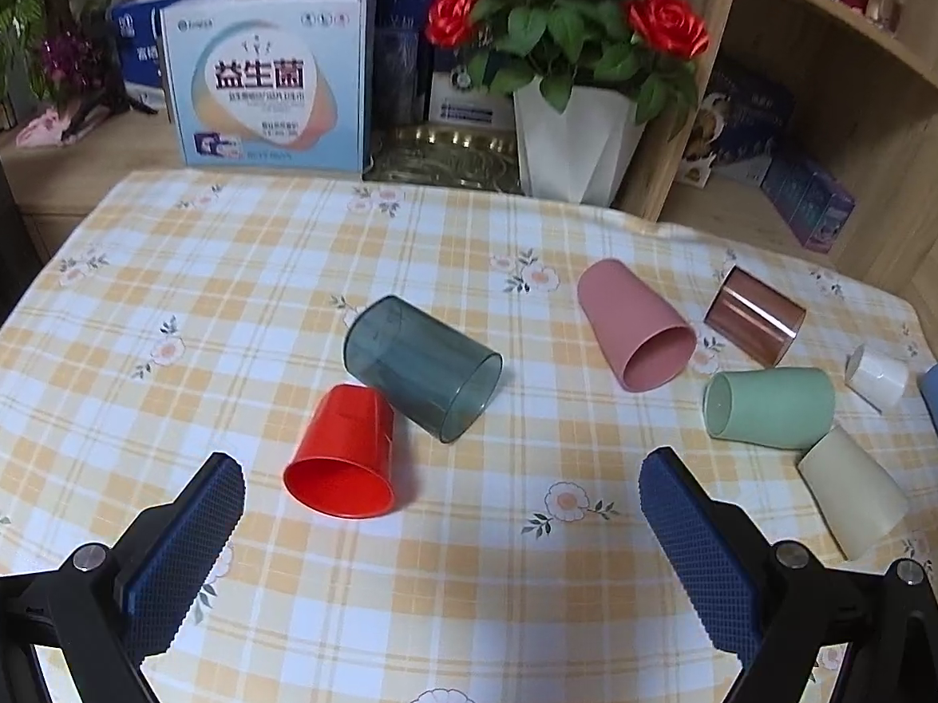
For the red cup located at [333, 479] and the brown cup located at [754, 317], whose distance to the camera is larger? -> The brown cup is further away.
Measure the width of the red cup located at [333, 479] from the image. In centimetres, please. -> Probably around 5.5 cm.
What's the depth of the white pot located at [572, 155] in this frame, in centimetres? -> I'd estimate 51.7 cm.
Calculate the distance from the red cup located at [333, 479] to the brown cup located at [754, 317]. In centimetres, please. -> Roughly 39.8 cm.
